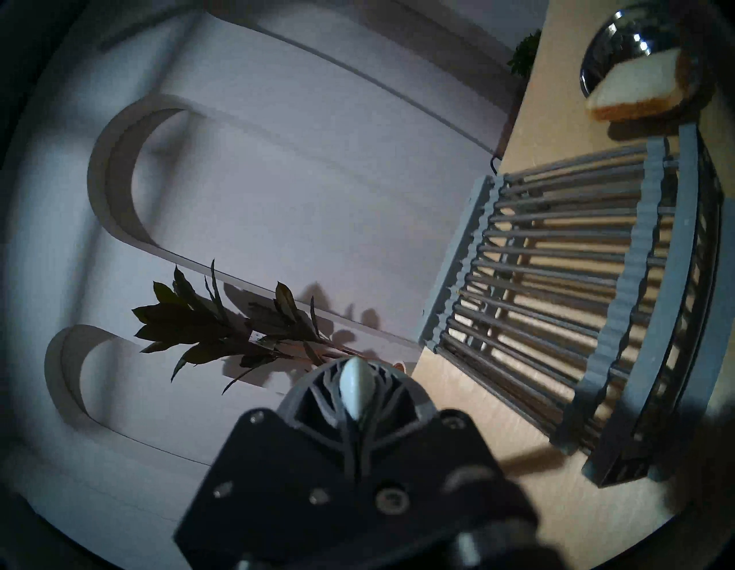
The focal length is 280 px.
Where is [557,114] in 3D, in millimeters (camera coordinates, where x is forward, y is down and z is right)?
(347, -242, 282)

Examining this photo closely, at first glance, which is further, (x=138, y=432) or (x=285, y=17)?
(x=138, y=432)

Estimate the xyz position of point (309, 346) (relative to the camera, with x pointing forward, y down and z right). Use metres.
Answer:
(1.320, 0.304, -0.250)

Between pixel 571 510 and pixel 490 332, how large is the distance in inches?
8.10

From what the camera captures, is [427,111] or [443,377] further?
[427,111]

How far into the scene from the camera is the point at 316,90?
1.37 meters

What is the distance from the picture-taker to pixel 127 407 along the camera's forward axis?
1.53 meters

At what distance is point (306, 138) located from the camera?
1.40 metres

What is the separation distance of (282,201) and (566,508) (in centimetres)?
167.8

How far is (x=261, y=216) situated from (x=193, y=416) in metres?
1.32

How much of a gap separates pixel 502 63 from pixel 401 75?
0.78m

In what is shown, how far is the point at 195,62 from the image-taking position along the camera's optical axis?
3.967ft

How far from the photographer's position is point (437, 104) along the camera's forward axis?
1703 millimetres

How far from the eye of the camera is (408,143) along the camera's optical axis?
5.000 feet

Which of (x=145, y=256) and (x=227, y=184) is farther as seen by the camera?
(x=227, y=184)

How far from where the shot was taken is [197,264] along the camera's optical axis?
151.1 cm

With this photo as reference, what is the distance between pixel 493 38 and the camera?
4.986ft
